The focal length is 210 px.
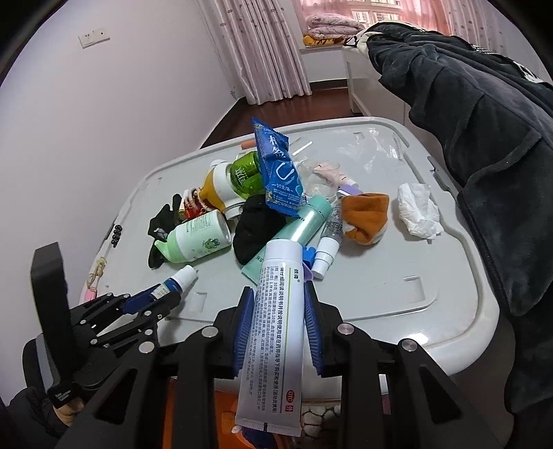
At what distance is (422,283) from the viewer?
166 mm

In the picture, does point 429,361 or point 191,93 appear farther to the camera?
point 191,93

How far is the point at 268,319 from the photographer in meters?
0.10

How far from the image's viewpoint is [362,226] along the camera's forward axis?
0.18m

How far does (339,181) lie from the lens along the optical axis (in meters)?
0.27

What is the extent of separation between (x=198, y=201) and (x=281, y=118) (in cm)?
136.2

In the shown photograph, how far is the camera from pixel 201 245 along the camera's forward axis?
22.8 centimetres

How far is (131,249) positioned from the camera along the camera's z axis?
1.039 ft

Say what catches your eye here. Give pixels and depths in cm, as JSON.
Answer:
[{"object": "white ointment tube", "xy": [276, 324], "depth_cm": 10.2}, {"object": "blue sachet", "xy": [278, 169], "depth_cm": 21.1}, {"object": "orange sock", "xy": [366, 217], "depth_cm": 17.7}, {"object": "mint tube", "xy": [304, 221], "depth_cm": 22.0}, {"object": "crumpled white tissue", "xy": [418, 210], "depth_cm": 18.8}]

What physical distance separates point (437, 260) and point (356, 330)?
0.542ft

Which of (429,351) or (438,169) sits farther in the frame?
(438,169)

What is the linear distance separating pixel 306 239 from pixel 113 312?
8.76 inches

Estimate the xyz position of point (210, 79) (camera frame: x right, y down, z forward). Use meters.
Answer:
(-0.512, -1.205, 1.195)

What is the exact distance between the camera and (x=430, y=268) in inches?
6.72

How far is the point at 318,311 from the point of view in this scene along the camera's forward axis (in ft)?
0.30

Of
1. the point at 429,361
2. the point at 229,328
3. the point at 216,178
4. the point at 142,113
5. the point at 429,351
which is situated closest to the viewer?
the point at 429,361

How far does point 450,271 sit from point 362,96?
1036 mm

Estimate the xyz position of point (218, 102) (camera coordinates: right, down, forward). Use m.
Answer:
(-0.465, -1.062, 1.349)
